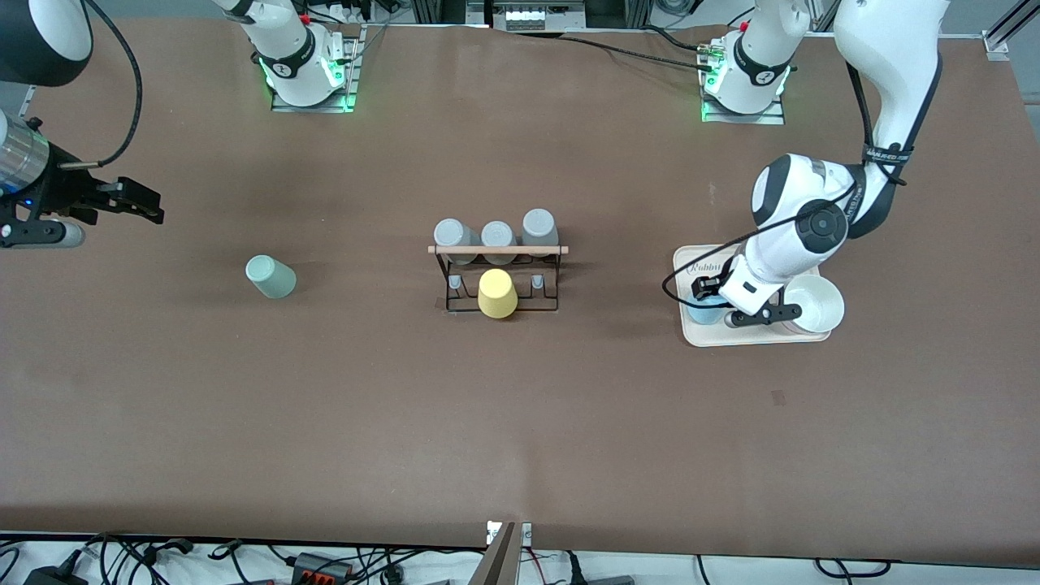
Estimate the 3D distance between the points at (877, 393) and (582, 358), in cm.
58.4
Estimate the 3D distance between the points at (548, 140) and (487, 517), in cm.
81.8
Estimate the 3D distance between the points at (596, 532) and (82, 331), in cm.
111.2
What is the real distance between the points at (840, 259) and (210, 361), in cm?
133.4
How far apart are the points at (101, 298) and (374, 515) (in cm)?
74.7
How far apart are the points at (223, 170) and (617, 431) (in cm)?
104.9
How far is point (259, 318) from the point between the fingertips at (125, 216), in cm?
39.2
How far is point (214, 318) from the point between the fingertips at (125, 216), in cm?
39.9
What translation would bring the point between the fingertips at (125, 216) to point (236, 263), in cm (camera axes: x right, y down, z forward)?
-5.8, 4.4, 39.7
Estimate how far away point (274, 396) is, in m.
1.048
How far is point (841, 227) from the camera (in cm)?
67.7
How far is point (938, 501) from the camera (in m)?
0.988
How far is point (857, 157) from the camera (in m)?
1.224
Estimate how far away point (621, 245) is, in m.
1.154
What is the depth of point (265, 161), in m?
1.226
